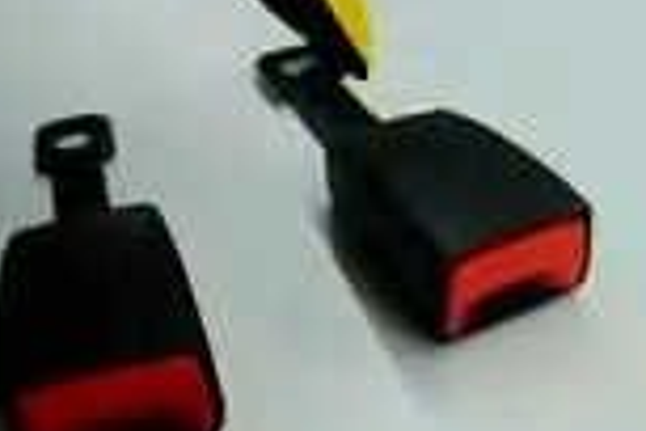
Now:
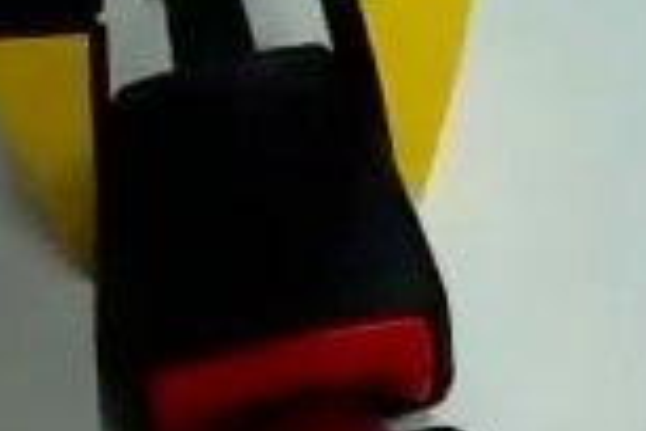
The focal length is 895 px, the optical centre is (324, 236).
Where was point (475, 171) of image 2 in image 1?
hidden
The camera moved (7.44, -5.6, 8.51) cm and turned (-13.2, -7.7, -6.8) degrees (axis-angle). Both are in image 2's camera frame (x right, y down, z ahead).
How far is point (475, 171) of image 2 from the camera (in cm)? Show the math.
Same point in image 1: hidden, so can't triangulate
Depth ≈ 17.7 cm
